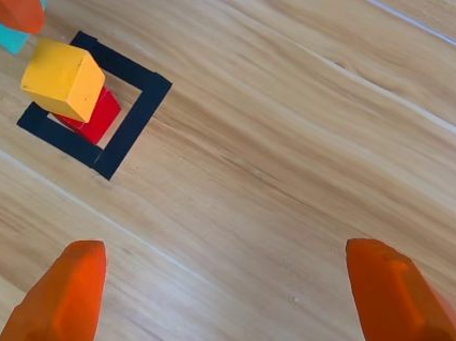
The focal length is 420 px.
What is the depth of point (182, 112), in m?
0.36
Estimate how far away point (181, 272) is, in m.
0.35
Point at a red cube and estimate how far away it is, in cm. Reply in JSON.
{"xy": [106, 110], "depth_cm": 34.7}
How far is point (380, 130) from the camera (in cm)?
35.2
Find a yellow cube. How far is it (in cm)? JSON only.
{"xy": [63, 80], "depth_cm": 28.9}
